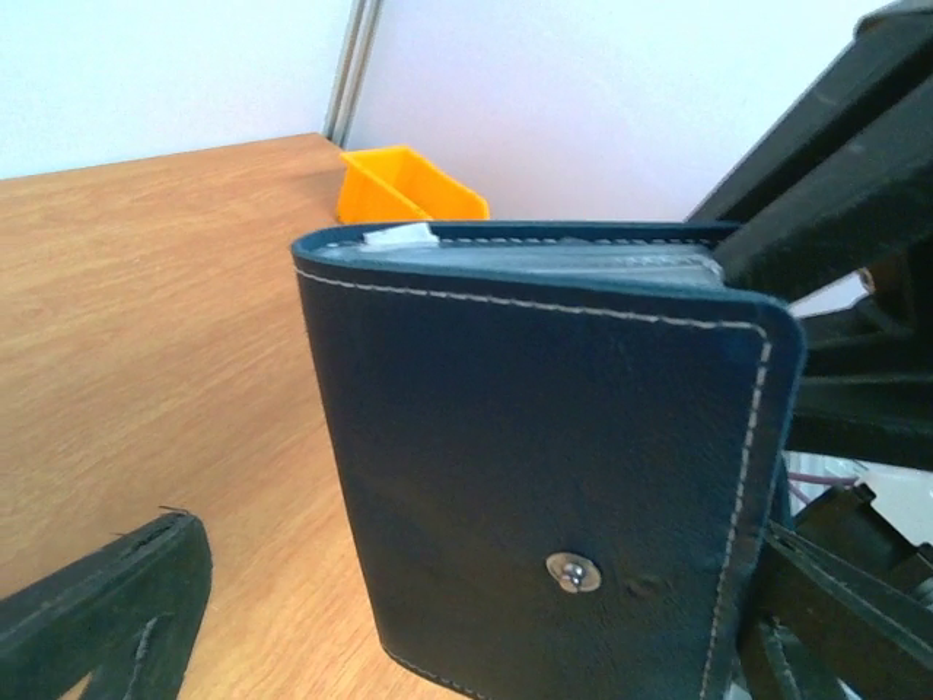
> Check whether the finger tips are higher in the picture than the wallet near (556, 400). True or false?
False.
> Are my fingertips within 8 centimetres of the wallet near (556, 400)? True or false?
True.
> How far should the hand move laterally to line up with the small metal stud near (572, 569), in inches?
That's 0.6 inches right.
